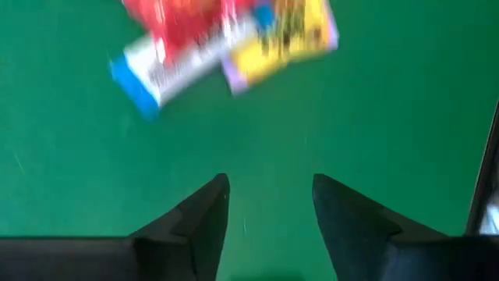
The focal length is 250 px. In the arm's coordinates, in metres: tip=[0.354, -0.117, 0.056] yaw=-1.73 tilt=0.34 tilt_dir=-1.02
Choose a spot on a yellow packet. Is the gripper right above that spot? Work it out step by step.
Yellow packet: at (302, 36)
Spot straight below the gripper: (242, 158)
Gap right in the image ≈ 0.037 m
Gap up in the image ≈ 0.079 m
Image right, in the arm's axes = (cos(yaw), sin(yaw)) = (cos(-1.73), sin(-1.73)) = (-0.159, -0.987)
Image up, in the arm's axes = (-sin(yaw), cos(yaw)) = (0.987, -0.159)
Move = gap right × image right + gap up × image up = 0.037 × (-0.159, -0.987) + 0.079 × (0.987, -0.159) = (0.072, -0.049) m
New position = tip + move = (0.354, -0.117) + (0.072, -0.049) = (0.426, -0.166) m
Distance to move = √(0.072² + (-0.049)²) = 0.087 m
Lined up (within 0.02 m)? 0.087 ≥ 0.02, so no
